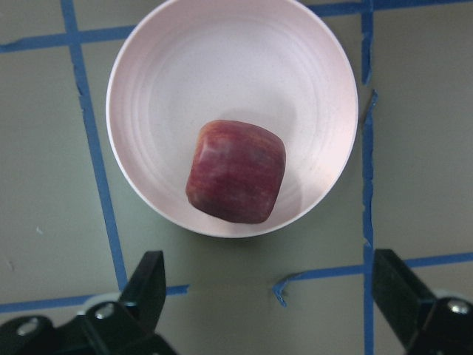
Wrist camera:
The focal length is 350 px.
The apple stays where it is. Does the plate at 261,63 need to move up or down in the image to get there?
down
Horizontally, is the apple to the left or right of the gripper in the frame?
left
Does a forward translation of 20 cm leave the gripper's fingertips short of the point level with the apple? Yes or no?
no
